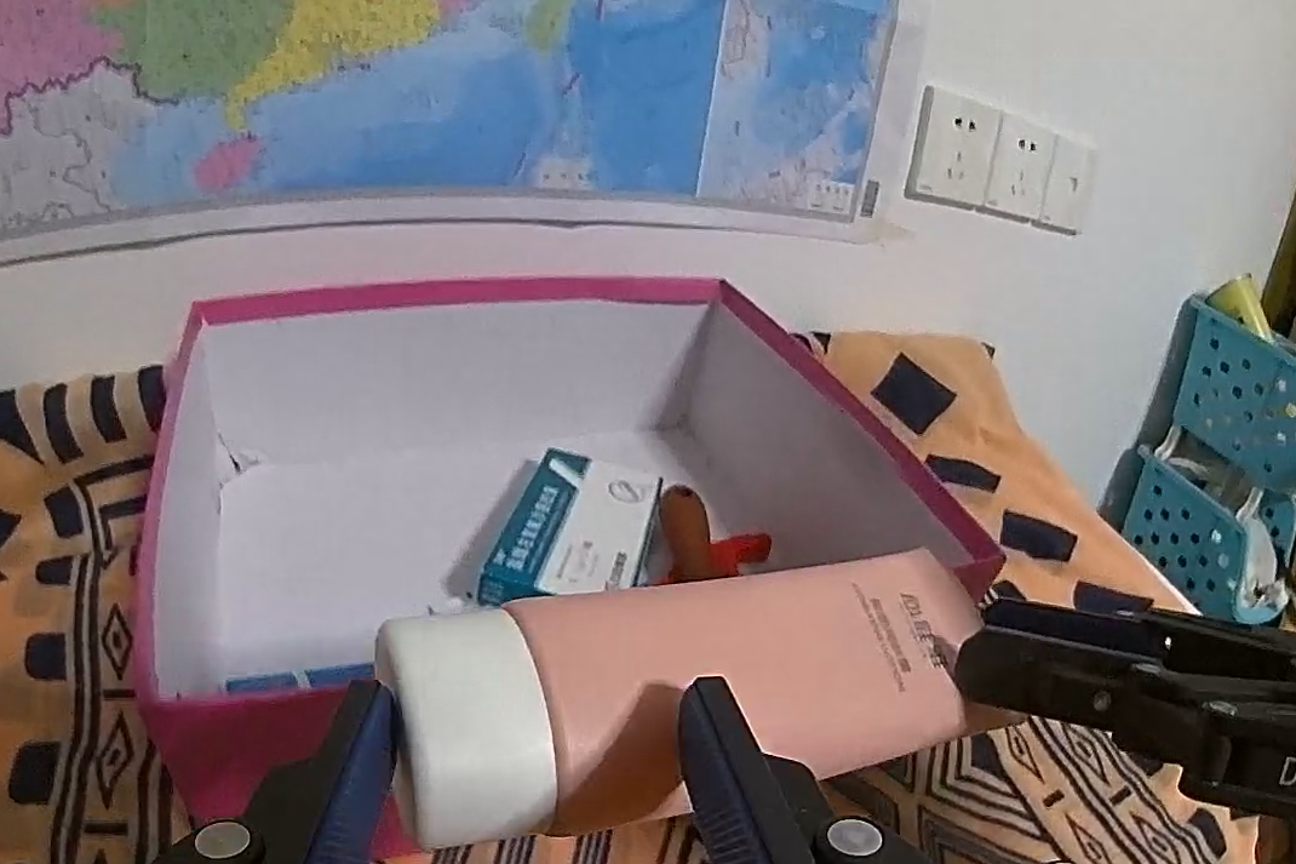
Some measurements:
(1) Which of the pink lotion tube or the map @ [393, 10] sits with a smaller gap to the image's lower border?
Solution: The pink lotion tube
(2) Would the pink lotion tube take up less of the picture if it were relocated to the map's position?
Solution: Yes
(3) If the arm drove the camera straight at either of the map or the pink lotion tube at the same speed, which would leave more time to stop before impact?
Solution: The map
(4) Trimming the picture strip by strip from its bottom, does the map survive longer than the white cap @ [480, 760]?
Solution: Yes
